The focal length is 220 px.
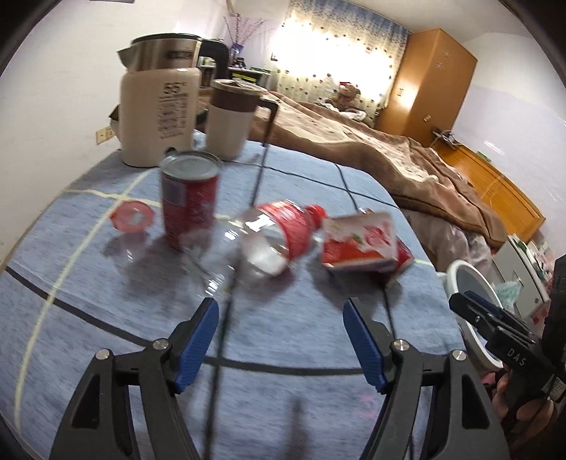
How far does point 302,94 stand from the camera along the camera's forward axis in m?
2.17

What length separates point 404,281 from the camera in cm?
24.3

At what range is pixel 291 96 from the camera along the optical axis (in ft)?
7.16

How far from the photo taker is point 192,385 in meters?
0.12

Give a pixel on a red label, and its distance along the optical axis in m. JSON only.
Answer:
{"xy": [295, 226], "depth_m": 0.178}

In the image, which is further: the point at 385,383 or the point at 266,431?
the point at 266,431

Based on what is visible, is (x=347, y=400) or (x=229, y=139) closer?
(x=347, y=400)

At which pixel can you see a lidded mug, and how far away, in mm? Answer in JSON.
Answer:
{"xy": [230, 117], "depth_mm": 299}

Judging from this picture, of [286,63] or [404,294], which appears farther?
[286,63]

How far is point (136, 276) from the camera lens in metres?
0.16

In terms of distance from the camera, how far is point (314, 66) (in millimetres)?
1941

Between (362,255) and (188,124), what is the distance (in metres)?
0.32

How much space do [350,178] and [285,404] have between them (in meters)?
0.42

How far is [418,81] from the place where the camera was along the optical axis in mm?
1338

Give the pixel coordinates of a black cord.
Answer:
[258,177]

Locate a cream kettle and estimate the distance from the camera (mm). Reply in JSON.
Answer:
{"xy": [159, 113], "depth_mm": 239}

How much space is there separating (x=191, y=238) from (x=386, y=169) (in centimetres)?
68.0

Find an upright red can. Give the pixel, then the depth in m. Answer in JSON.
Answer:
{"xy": [189, 200], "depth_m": 0.150}

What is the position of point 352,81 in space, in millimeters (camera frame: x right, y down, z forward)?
(881, -1967, 1999)

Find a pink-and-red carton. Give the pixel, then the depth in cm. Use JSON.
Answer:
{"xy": [357, 241], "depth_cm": 19.4}

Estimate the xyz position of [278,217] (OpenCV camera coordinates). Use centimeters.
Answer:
(-0.1, -2.1, 17.2)

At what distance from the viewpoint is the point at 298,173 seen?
37.5 cm

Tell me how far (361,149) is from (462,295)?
60.4cm
